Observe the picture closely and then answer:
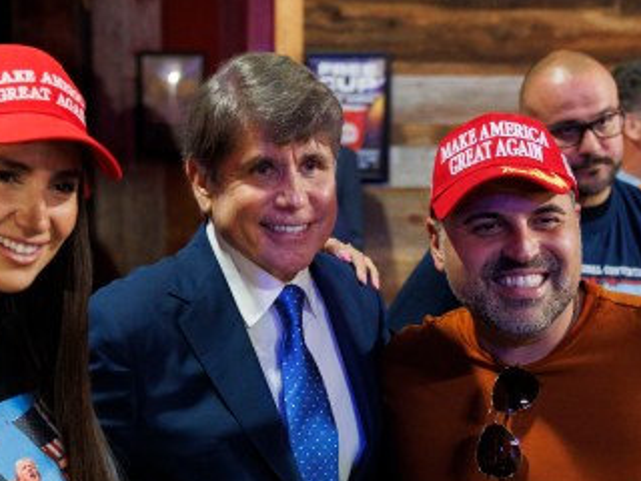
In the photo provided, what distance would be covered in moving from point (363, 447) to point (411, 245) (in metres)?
3.35

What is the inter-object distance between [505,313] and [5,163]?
0.71 m

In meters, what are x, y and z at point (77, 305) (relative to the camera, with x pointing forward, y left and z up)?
(1.61, 0.32, -0.08)

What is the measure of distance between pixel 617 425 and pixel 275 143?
63 centimetres

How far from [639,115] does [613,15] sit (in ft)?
3.42

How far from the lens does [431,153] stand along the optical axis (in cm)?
520

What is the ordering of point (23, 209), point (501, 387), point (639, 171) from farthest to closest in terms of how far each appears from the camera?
1. point (639, 171)
2. point (501, 387)
3. point (23, 209)

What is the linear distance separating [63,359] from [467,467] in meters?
0.57

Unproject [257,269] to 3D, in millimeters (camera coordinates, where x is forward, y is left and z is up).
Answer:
(1913, 97, -45)

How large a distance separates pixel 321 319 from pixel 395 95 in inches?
128

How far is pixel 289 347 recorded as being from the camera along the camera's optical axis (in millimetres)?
1906

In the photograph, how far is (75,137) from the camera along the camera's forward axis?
4.76ft

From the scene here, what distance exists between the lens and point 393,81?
513cm

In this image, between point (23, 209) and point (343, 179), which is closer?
point (23, 209)

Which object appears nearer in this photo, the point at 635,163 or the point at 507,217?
the point at 507,217

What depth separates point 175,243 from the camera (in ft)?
23.8

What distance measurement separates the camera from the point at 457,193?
1.78m

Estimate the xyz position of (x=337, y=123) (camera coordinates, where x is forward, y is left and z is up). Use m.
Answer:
(1.91, -0.03, 0.18)

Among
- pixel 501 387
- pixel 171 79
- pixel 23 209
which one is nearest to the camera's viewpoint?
pixel 23 209

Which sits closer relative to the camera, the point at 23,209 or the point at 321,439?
the point at 23,209

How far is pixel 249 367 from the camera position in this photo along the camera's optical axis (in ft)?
6.03

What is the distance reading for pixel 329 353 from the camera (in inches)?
77.0

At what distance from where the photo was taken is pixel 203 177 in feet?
6.29
